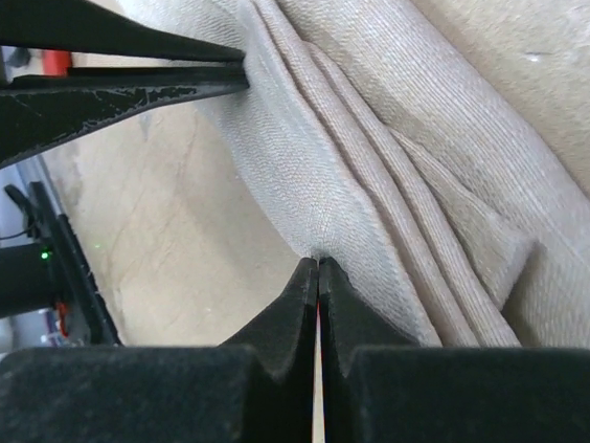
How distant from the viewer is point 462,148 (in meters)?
0.109

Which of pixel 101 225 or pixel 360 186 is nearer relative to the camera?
pixel 360 186

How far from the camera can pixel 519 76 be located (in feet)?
0.329

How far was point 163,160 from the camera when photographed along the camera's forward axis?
9.94 inches

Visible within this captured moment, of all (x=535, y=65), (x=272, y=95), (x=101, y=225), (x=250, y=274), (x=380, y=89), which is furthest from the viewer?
(x=101, y=225)

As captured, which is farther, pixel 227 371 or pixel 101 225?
pixel 101 225

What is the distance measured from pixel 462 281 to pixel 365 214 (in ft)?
0.100

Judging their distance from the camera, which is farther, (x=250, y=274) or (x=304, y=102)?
(x=250, y=274)

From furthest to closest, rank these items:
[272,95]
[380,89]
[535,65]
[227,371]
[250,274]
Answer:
[250,274]
[272,95]
[380,89]
[535,65]
[227,371]

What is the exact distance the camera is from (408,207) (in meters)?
0.120

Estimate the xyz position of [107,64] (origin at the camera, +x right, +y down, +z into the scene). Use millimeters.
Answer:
(-115, -96, 285)

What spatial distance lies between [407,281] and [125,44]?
99 millimetres

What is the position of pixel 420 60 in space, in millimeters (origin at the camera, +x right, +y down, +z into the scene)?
(32, -41, 114)

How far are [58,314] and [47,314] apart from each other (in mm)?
46

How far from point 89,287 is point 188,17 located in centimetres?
29.0

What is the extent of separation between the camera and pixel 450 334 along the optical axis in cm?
10.9

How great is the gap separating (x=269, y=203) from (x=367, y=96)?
0.165ft

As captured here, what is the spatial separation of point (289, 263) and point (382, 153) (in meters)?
0.068

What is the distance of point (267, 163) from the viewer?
0.511 ft

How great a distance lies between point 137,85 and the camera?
13.1cm

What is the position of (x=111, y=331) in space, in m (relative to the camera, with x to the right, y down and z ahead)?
(-0.143, 0.086, 0.365)

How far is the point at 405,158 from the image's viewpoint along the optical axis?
0.121 m

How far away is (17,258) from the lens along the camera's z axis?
0.411 meters
